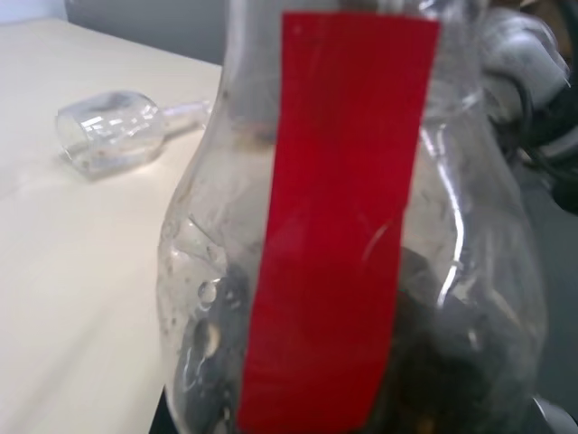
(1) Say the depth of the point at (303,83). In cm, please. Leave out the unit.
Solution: 6.2
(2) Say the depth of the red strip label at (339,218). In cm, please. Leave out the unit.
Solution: 6.0
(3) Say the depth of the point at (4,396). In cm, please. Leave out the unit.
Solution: 18.2
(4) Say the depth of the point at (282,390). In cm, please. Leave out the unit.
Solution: 6.1
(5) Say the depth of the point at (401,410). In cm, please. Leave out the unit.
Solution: 6.4
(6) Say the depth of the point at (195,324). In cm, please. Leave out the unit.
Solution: 7.3
